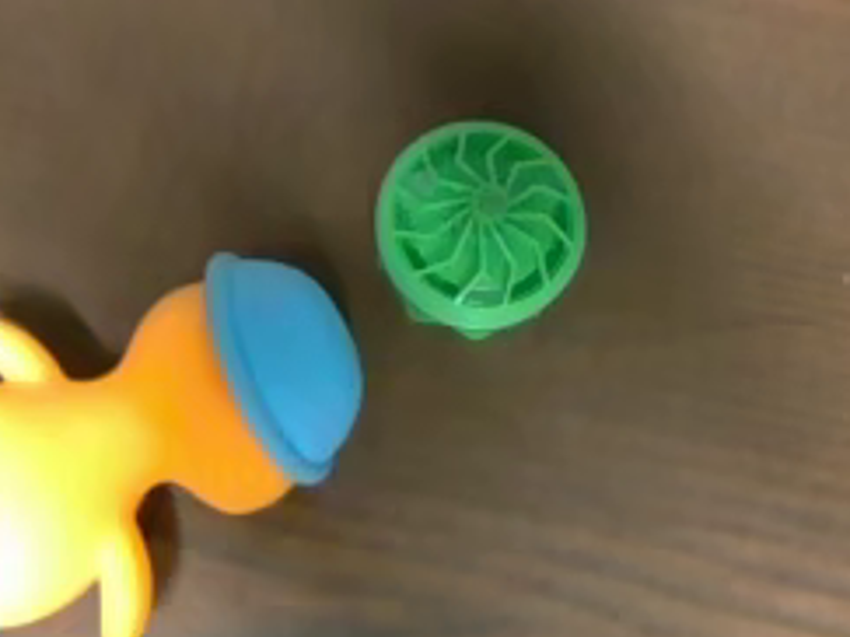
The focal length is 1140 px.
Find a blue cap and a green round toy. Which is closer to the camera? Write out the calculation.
Blue cap: pixel (278, 323), depth ≈ 24.4 cm
Green round toy: pixel (480, 208), depth ≈ 27.6 cm
Depths: 24.4 < 27.6
Closer to the camera: blue cap
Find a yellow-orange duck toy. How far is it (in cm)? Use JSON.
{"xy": [222, 411], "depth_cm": 24.4}
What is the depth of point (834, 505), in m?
0.294
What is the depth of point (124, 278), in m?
0.285
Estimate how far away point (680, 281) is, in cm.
30.8
